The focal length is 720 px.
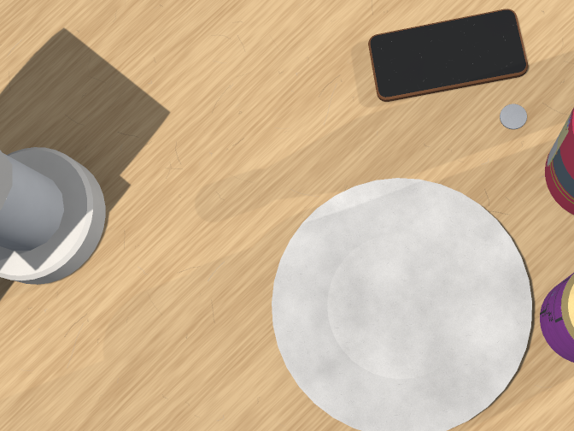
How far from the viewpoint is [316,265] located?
65.3cm

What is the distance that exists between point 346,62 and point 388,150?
100 millimetres

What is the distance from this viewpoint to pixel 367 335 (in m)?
0.637

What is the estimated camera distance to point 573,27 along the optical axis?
66.9 cm

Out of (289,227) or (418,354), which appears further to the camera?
(289,227)

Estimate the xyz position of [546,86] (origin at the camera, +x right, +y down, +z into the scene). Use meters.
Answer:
(0.242, -0.120, 0.661)

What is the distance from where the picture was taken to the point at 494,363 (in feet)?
1.971

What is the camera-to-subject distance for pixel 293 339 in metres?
0.637

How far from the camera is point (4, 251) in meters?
0.687

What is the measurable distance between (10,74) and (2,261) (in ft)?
0.693

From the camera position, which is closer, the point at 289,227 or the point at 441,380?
the point at 441,380

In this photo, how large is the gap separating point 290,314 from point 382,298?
0.273 ft

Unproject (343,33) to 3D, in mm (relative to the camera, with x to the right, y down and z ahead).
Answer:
(57, -180, 712)

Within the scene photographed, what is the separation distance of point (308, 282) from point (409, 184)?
0.127 m

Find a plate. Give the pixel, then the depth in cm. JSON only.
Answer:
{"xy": [401, 307], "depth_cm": 63.7}

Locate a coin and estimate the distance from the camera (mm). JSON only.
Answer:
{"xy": [512, 116], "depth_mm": 659}

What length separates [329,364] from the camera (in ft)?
2.071

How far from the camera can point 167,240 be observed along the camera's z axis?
2.285 feet
